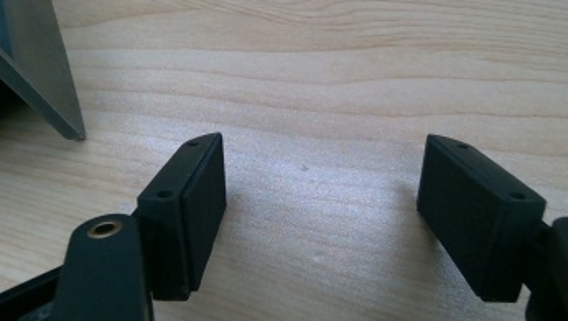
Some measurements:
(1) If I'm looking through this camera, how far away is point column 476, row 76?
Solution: 12.6 cm.
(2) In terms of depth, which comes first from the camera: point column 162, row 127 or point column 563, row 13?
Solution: Point column 162, row 127.
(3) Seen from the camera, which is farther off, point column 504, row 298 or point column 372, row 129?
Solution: Point column 372, row 129.
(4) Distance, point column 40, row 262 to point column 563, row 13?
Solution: 20.5 cm.
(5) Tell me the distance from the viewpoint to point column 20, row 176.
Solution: 11.1 cm.
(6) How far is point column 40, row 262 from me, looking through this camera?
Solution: 9.9 cm.
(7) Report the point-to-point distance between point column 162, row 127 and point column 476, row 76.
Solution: 11.2 cm.
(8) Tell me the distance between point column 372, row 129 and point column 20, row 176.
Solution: 11.1 cm.
